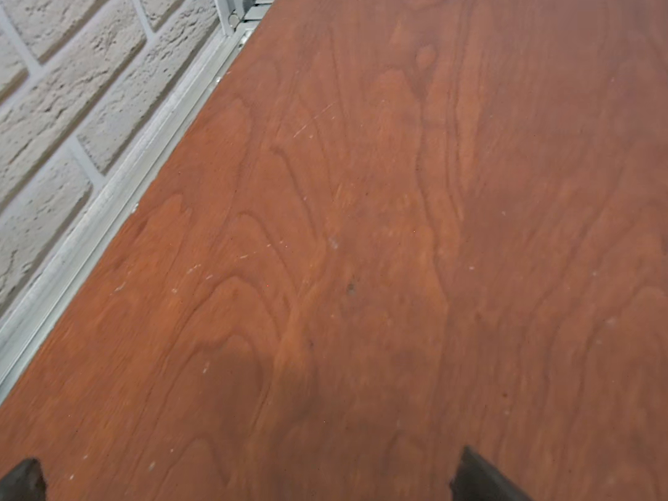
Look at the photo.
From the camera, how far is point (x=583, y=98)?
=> Point (x=583, y=98) sits about 275 millimeters away.
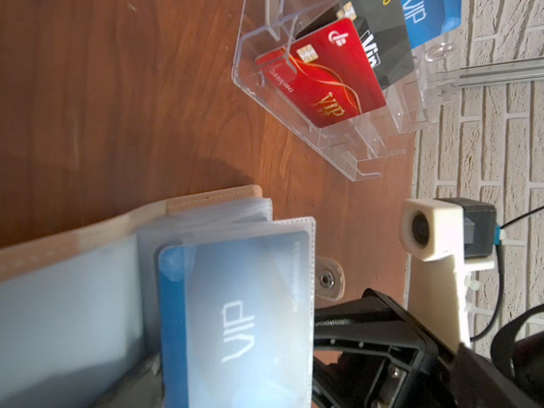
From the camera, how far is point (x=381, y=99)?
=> Point (x=381, y=99) sits about 192 millimeters away.
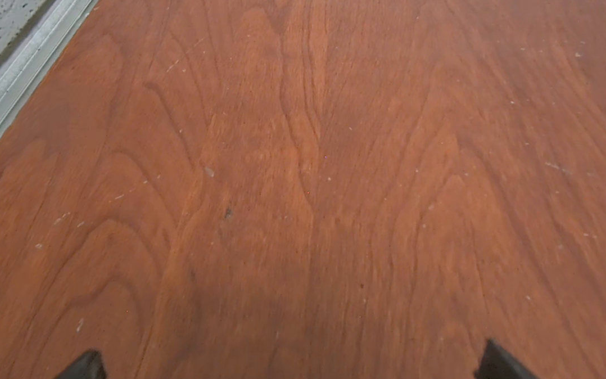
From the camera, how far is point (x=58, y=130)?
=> Point (x=58, y=130) sits about 236 millimeters away.
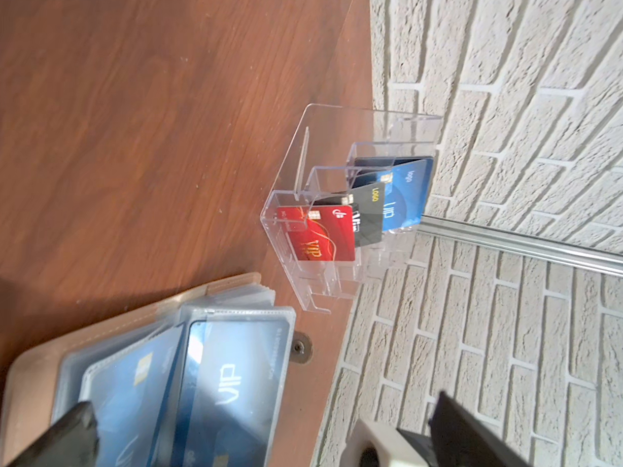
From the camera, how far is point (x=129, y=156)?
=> Point (x=129, y=156) sits about 115 millimeters away.
